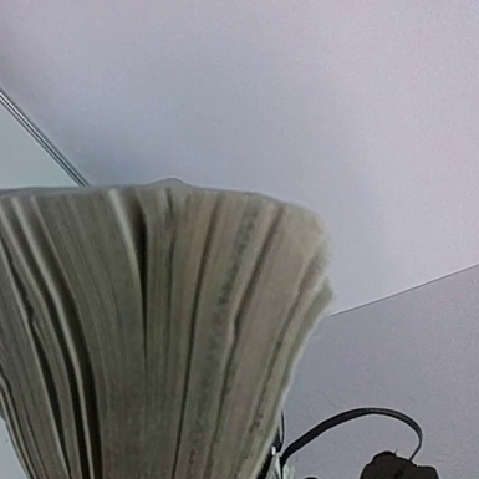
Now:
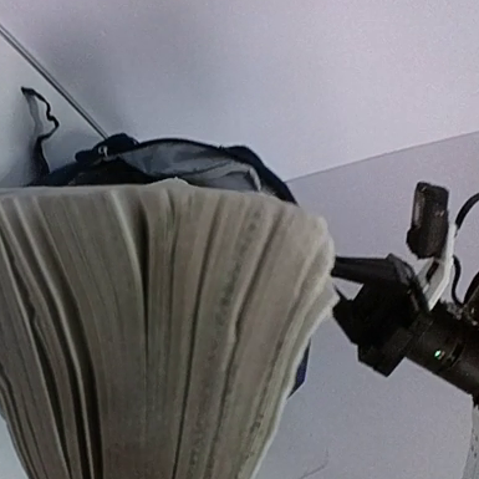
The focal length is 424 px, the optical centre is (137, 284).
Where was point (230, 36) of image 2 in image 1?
[281, 190]
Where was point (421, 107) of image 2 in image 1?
[461, 239]
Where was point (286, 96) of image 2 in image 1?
[334, 241]
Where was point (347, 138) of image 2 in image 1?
[393, 276]
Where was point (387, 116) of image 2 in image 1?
[430, 251]
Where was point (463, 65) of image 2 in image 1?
out of view
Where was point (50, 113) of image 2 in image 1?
hidden
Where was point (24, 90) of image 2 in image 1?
hidden
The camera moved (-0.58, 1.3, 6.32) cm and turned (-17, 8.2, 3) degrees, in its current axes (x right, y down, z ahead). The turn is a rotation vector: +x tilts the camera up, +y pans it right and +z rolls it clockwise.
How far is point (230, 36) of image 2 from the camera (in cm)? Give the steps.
Same point in image 1: (281, 190)
Lens distortion: too large to triangulate
Depth ≈ 54.0 cm
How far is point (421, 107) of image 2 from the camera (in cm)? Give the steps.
Same point in image 1: (461, 239)
Lens distortion: too large to triangulate
Depth ≈ 68.9 cm
